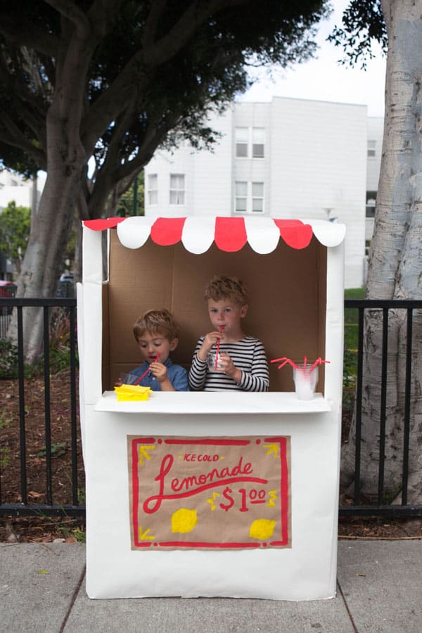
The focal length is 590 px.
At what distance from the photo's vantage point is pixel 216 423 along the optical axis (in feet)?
8.79

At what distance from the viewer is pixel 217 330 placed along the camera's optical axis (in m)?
3.53

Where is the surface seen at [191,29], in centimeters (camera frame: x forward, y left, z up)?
(912, 30, 442)

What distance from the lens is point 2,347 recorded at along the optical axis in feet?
30.4

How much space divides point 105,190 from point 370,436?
40.1 ft

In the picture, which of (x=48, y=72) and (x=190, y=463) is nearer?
(x=190, y=463)

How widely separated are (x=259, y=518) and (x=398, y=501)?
1383 millimetres

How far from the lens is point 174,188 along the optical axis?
35.8 metres

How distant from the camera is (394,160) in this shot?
11.9 feet

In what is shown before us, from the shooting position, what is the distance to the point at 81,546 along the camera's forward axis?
335 cm

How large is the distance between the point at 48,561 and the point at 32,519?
2.04 ft

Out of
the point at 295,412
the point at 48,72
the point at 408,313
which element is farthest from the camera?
the point at 48,72

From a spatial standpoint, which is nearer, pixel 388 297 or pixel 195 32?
pixel 388 297

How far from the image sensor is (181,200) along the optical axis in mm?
35781

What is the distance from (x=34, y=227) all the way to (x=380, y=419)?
8.20 m

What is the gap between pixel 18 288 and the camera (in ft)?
33.8

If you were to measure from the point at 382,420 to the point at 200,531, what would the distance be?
4.25 ft

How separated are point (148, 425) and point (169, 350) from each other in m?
0.75

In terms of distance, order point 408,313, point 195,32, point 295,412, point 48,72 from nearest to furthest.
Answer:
point 295,412 < point 408,313 < point 195,32 < point 48,72

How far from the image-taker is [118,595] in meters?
2.78

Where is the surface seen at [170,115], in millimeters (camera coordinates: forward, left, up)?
(13047, 889, 4414)

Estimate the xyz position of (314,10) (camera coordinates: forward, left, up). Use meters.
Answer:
(10.01, -1.75, 5.15)

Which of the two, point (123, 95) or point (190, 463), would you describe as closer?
point (190, 463)
